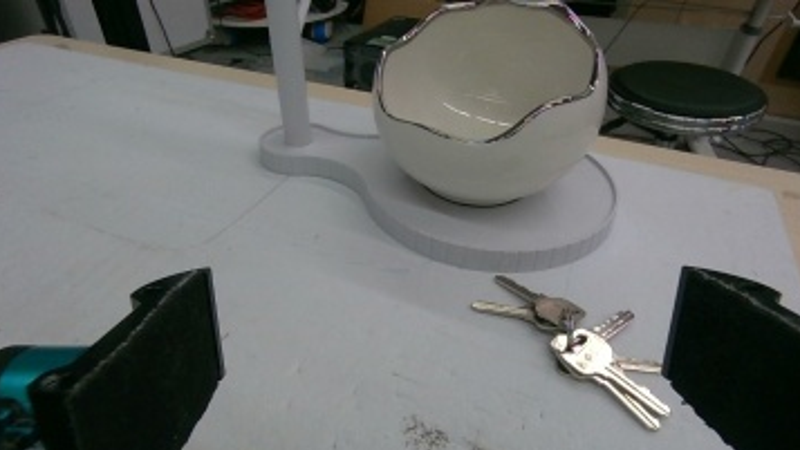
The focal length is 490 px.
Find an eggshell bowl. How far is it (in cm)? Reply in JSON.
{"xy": [489, 81], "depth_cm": 32.5}
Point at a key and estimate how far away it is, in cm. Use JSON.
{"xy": [552, 307], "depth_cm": 24.8}
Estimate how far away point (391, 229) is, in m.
0.297
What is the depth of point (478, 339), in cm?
24.0
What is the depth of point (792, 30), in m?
1.751
